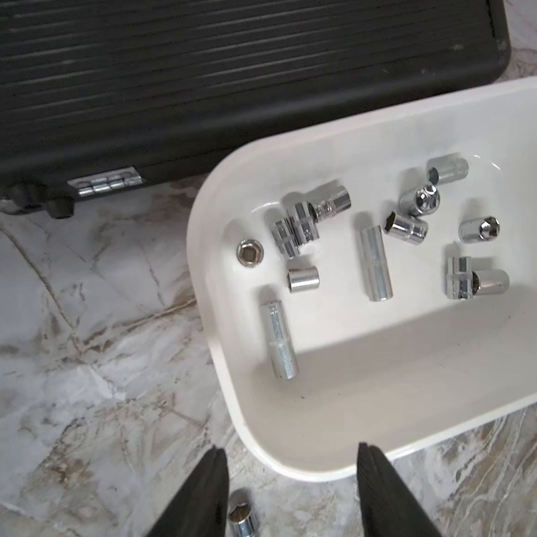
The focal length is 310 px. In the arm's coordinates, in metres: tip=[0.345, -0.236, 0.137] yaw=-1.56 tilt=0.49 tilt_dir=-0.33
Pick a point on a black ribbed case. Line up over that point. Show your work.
Black ribbed case: at (193, 86)
Where the gripper would land: (265, 366)
Error right in the image ≈ -0.038 m
Error up in the image ≈ 0.136 m
Image right, in the arm's axes = (cos(yaw), sin(yaw)) = (cos(-1.56), sin(-1.56)) = (0.011, -1.000)
Image up, in the arm's axes = (-sin(yaw), cos(yaw)) = (1.000, 0.011)
Move = error right × image right + error up × image up = -0.038 × (0.011, -1.000) + 0.136 × (1.000, 0.011) = (0.136, 0.039) m
New position = tip + move = (0.345, -0.236) + (0.136, 0.039) = (0.481, -0.197) m
Distance to move = √(0.136² + 0.039²) = 0.141 m
Lined up before moving (within 0.02 m)? 0.141 ≥ 0.02, so no
